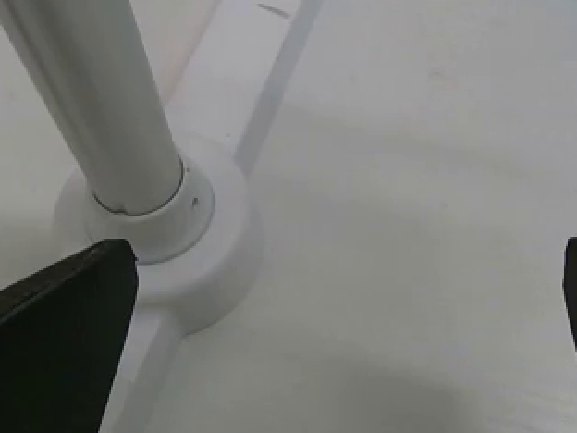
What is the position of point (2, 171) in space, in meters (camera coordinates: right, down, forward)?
(-0.097, -0.016, 0.258)

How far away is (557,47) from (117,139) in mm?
173

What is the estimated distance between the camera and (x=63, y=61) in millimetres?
140

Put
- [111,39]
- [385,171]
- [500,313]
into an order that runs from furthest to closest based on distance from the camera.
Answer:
[385,171] → [500,313] → [111,39]

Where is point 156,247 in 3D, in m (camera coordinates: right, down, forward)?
(-0.035, 0.008, 0.203)

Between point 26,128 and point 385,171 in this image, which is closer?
point 385,171

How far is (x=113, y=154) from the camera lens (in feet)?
0.556

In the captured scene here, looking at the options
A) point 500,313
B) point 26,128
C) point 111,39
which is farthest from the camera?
point 26,128

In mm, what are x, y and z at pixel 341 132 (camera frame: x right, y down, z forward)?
(19, -29, 251)

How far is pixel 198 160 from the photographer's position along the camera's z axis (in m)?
0.217

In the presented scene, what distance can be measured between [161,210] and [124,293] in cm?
4.5

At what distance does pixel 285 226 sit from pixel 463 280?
0.194 ft

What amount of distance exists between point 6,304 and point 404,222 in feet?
0.470

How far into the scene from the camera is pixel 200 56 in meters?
0.252

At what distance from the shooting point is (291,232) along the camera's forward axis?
9.27 inches

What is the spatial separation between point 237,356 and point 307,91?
9.8 cm

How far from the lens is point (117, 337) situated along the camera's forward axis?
0.489ft

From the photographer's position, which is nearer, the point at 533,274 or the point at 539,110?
the point at 533,274

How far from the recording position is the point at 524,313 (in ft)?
0.699

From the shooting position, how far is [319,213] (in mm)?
237

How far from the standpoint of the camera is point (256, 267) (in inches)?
8.92

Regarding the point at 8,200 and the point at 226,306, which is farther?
the point at 8,200

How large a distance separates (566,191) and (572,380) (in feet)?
0.206
